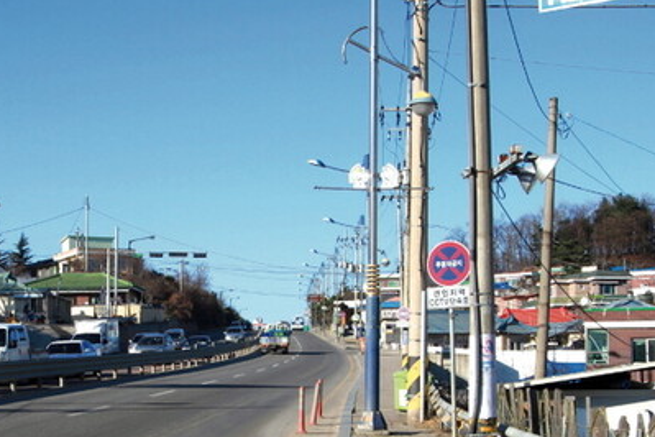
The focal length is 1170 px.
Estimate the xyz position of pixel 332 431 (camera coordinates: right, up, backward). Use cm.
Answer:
(11, -425, -2325)

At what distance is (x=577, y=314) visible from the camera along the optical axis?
60.0 meters

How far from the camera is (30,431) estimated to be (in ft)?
65.6

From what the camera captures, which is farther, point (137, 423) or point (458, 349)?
point (458, 349)

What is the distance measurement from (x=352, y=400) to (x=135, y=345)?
41.8 metres

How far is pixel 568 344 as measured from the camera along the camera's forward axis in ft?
219

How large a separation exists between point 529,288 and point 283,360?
16.2 meters

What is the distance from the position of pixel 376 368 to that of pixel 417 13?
7.01m

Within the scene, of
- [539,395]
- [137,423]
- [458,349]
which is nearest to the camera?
[539,395]

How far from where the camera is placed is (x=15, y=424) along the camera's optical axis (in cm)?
2129

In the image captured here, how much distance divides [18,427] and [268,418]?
7158 mm

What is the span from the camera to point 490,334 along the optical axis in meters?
14.8

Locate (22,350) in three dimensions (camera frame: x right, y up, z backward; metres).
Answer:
(-10.02, -4.31, -37.47)

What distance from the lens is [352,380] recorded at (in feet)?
161

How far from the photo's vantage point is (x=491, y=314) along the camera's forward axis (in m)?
15.0

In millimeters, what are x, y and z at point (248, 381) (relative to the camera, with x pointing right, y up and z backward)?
(-2987, -6218, -44160)

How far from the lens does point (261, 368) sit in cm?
5974

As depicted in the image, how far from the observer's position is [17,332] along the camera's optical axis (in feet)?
125

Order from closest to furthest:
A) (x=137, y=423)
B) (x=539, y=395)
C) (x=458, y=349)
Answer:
(x=539, y=395) → (x=137, y=423) → (x=458, y=349)

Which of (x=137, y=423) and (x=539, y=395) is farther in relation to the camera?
(x=137, y=423)

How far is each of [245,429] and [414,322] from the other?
567 centimetres

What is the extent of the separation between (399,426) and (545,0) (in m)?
11.9
